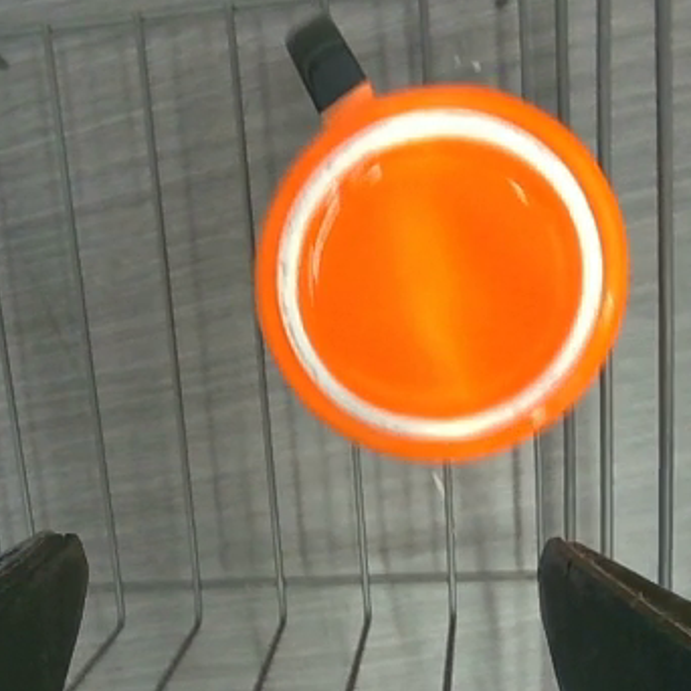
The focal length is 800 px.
Query: A pointer held at the rack bars should indicate the mug. Which way in the image does it aim horizontally, right or left?
Result: Right
Query: If a caption for this image read 'the mug is on the right, the rack bars is on the left', would the caption contain an error?
Result: No
Query: If the gripper traveled in a straight line from the camera to each object, which trip would be shorter, the rack bars or the mug?
Result: The mug
